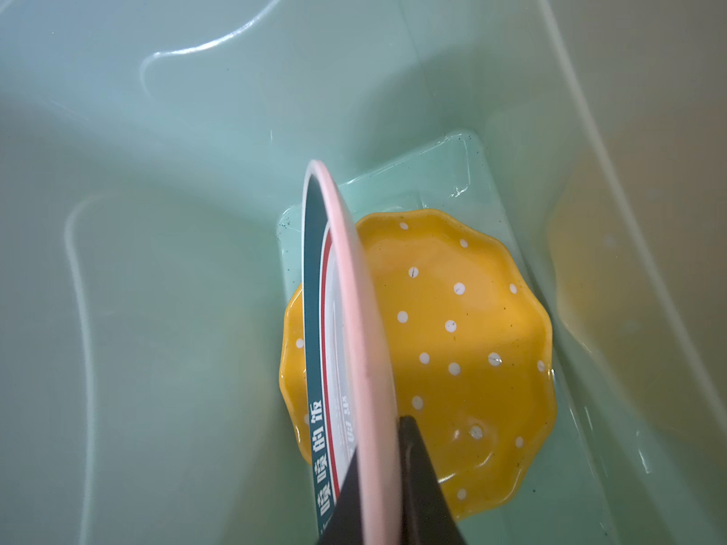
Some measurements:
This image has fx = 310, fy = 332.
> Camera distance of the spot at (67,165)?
16.7 centimeters
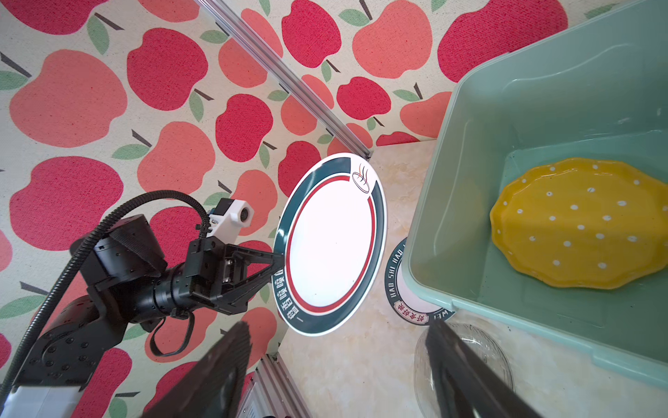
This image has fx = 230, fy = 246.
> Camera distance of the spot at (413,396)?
39.8 centimeters
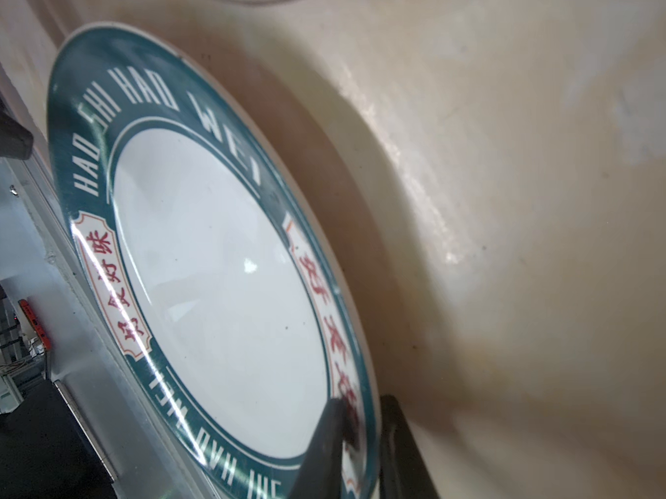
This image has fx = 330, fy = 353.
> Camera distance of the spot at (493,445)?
8.5 centimeters
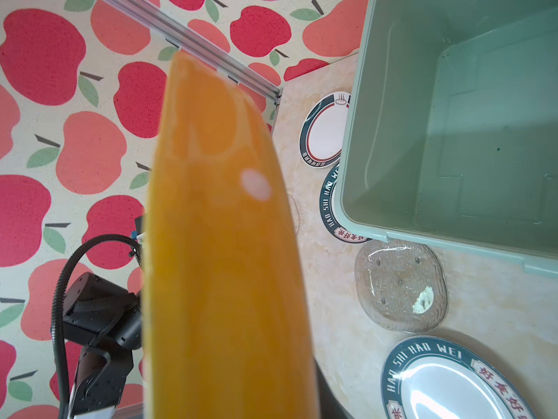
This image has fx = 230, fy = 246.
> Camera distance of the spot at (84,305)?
27.6 centimeters
